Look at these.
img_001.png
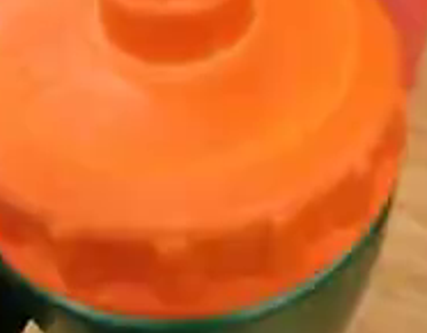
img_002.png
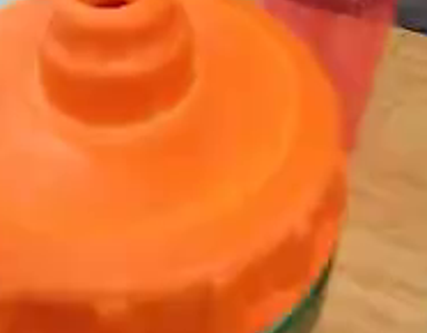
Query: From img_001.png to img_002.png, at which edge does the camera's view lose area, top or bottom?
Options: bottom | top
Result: bottom
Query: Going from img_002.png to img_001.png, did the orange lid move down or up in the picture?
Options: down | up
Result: up
